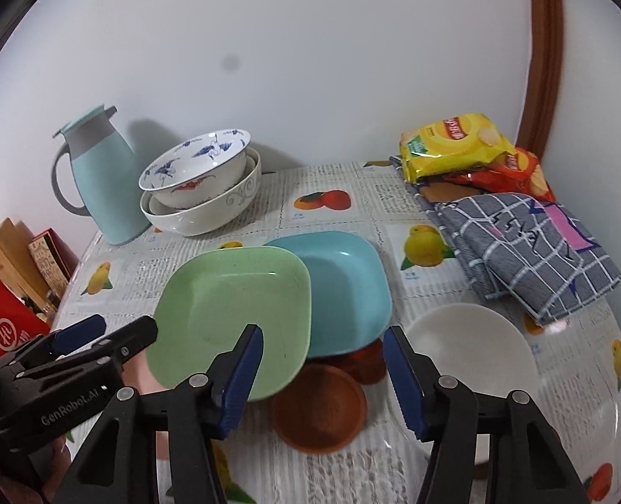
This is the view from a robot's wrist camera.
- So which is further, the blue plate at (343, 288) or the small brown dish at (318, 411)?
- the blue plate
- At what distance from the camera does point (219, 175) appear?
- 30.2 cm
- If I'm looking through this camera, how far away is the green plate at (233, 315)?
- 22.1 cm
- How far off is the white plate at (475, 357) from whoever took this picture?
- 17.4 cm
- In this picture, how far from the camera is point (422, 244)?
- 29.6 cm
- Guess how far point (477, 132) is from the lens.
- 30.1 cm
